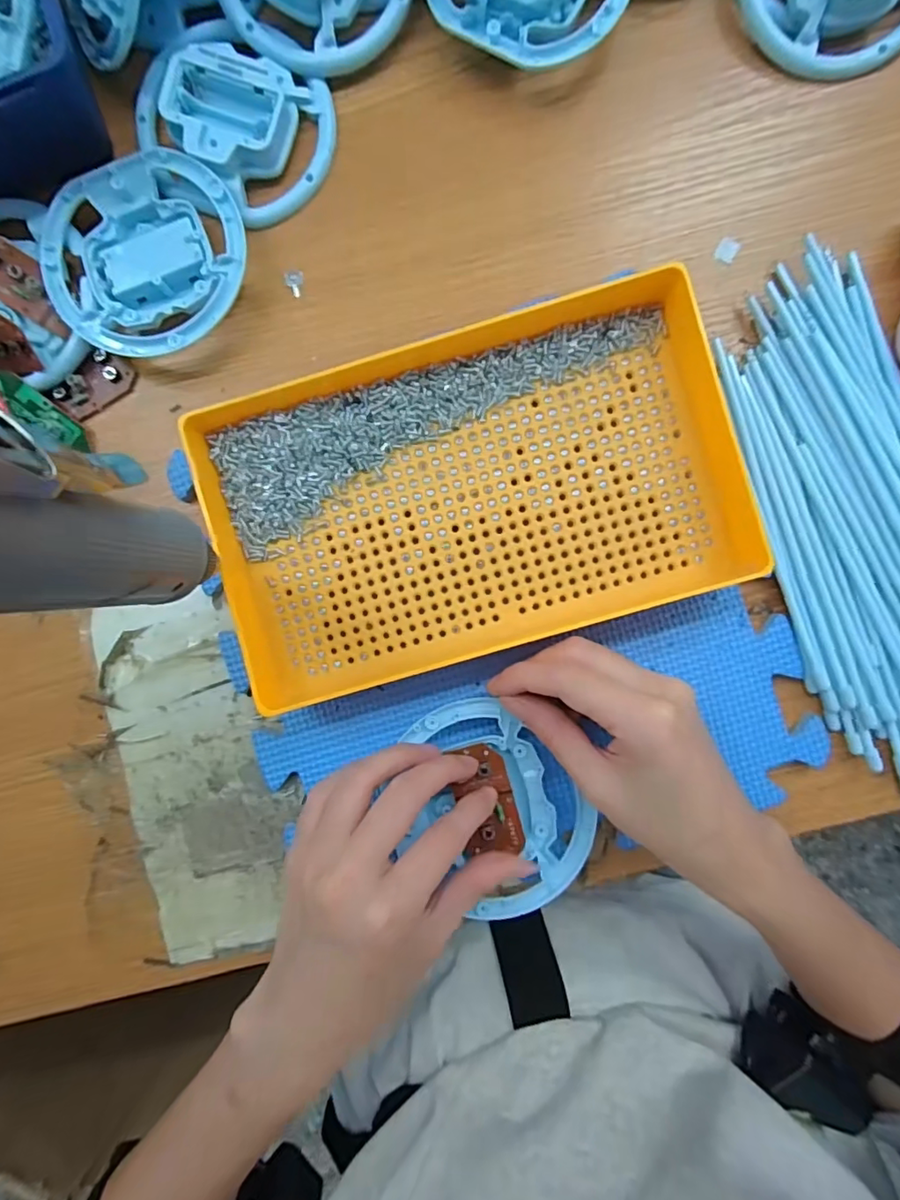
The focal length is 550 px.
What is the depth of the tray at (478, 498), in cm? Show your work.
Edge pixels: (219, 569), (732, 423)
Real span ~ 26.2 cm
Span in pixels = sqrt((732 - 219)**2 + (569 - 423)**2) = 533 px
Depth = focal length * real span / span in pixels = 550 * 26.2 / 533 = 27.0 cm
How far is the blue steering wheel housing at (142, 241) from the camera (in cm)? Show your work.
Edge pixels: (152, 149), (152, 359)
Real span ~ 11.2 cm
Span in pixels = 359 - 149 = 210 px
Depth = focal length * real span / span in pixels = 550 * 11.2 / 210 = 29.3 cm
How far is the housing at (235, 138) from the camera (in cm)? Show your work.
Edge pixels: (155, 57), (323, 182)
Real span ~ 11.0 cm
Span in pixels = sqrt((323 - 155)**2 + (182 - 57)**2) = 209 px
Depth = focal length * real span / span in pixels = 550 * 11.0 / 209 = 28.9 cm
